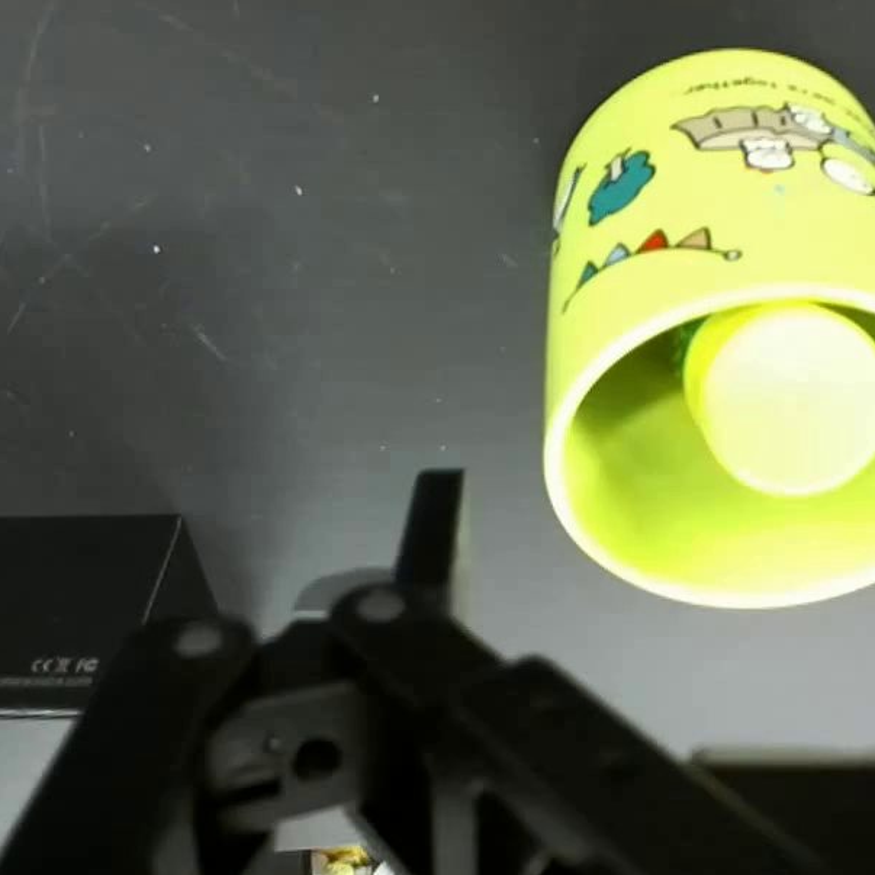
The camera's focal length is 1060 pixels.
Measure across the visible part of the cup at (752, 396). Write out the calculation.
Real size ≈ 12.6 cm
Endpoints: (613, 93), (843, 593)
Size in pixels = √((843 - 613)² + (593 - 93)²) = 550 px
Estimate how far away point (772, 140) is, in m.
0.217
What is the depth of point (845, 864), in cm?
8.4
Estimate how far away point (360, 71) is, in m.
0.260
